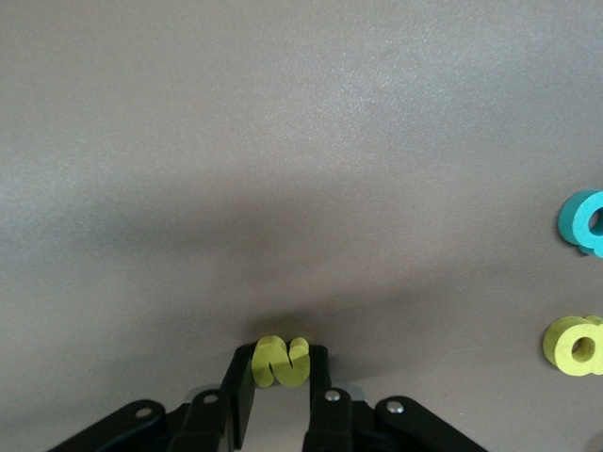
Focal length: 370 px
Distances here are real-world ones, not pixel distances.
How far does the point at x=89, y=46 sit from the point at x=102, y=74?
1.0 cm.

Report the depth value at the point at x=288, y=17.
13.1 cm.

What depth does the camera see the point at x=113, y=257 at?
14.6 cm.

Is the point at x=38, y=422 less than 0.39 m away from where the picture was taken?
Yep.

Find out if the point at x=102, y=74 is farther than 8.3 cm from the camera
Yep.

